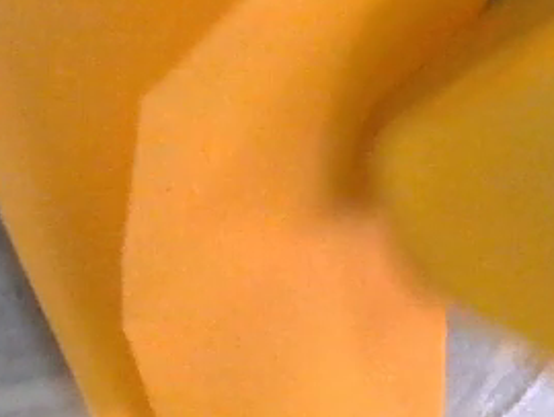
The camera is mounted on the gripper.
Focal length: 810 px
The range from the camera to pixel column 134, row 52 is 0.07 m.
The range from the camera to pixel column 259, row 21 is 0.08 m.
The range from the camera to pixel column 52, row 282 is 0.07 m.
The range from the camera to pixel column 446, row 192 is 0.06 m.
The range from the camera to pixel column 58, row 136 is 0.07 m.
